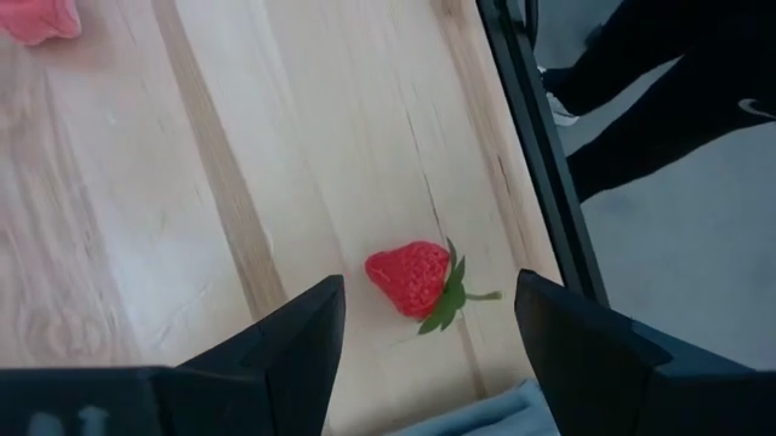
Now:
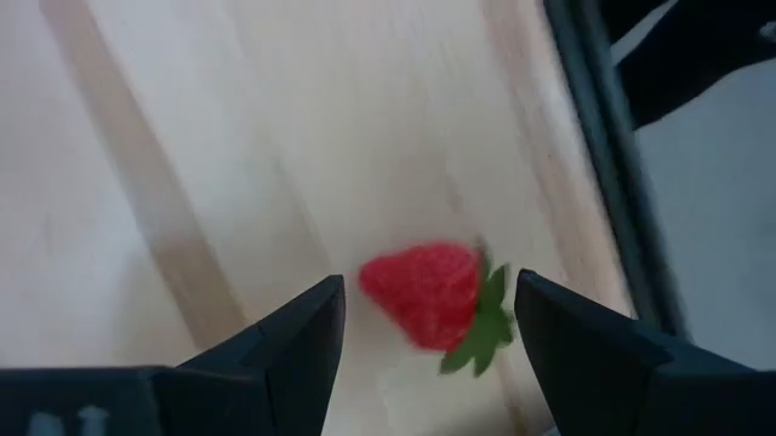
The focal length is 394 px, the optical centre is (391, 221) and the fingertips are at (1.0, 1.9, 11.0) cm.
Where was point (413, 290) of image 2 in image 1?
[401, 274]
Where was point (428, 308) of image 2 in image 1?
[411, 286]
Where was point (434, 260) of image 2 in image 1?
[418, 254]
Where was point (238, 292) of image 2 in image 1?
[281, 275]
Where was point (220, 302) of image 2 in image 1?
[269, 283]
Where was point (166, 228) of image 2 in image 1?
[238, 223]
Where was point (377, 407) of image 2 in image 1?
[375, 368]
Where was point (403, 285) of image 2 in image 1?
[395, 272]
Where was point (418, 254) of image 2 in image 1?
[407, 250]
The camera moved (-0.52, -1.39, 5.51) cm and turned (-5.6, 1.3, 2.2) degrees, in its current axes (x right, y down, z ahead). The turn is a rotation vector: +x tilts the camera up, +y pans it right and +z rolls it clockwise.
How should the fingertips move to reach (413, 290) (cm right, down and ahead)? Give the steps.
In image 1: (401, 274)
Lens distortion: small
With the camera's turn undone = (401, 274) rotated by (5.6, -1.3, -2.2) degrees = (393, 235)
Parallax in y = 235 - 290 = -55 px
Pixels from centre = 235 - 221 = 14 px
Depth = (focal length × move down - pixels from centre × move ahead) / parallax = (394 × (-1.39) - 14 × 5.51) / (-55) = (-547.66 - 77.14) / (-55) = -624.8 / (-55) = 11.4 cm
Right of the camera = (x - centre x) × depth / focal length = (413 - 391) × 11.4 / 394 = 0.6 cm
Down from the camera = (y - centre y) × depth / focal length = (290 - 221) × 11.4 / 394 = 2.0 cm
Offset = (right, down, depth) - fingertips = (0.6, 2.0, 11.4) - (1.0, 1.9, 11.0) = (-0.4, 0.1, 0.4) cm
Between the fingers? yes
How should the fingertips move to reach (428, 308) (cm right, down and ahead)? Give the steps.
In image 1: (411, 286)
Lens distortion: small
With the camera's turn undone = (411, 286) rotated by (5.6, -1.3, -2.2) degrees = (404, 246)
Parallax in y = 246 - 308 = -62 px
Pixels from centre = 246 - 221 = 25 px
Depth = (focal length × move down - pixels from centre × move ahead) / parallax = (394 × (-1.39) - 25 × 5.51) / (-62) = (-547.66 - 137.75) / (-62) = -685.41 / (-62) = 11.1 cm
Right of the camera = (x - centre x) × depth / focal length = (428 - 391) × 11.1 / 394 = 1.0 cm
Down from the camera = (y - centre y) × depth / focal length = (308 - 221) × 11.1 / 394 = 2.5 cm
Offset = (right, down, depth) - fingertips = (1.0, 2.5, 11.1) - (1.0, 1.9, 11.0) = (0.0, 0.6, 0.1) cm
Between the fingers? yes
